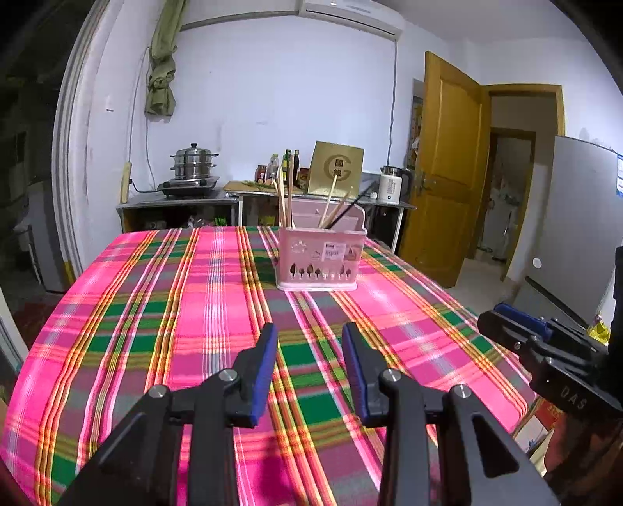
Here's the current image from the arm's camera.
**Question:** Camera distance of the spot at <401, 240>? No need to be exact. Say it as you would aloud.
**Answer:** One hundred sixty-seven centimetres

**Question:** What is the depth value of the spot at <142, 360>? No need to be exact. Say it as you would aloud.
**Answer:** Twenty-one centimetres

**Question:** Report the depth difference of the spot at <207, 213> with respect to the spot at <506, 319>. No need to be exact. Say it as you would aloud.
**Answer:** One hundred fourteen centimetres

**Question:** Checking: how far is the spot at <476, 131> from my camera right now? No need to be exact. Say it as you would aloud.
**Answer:** One hundred forty-six centimetres

**Question:** What distance is the spot at <206, 72> from the camera at? No need to be exact. Say it as you would aloud.
**Answer:** One hundred twenty-two centimetres

**Question:** Kindly provide the distance between the spot at <401, 240> and the spot at <142, 360>. No need to be exact. Say it as you would aloud.
**Answer:** One hundred seventy-one centimetres

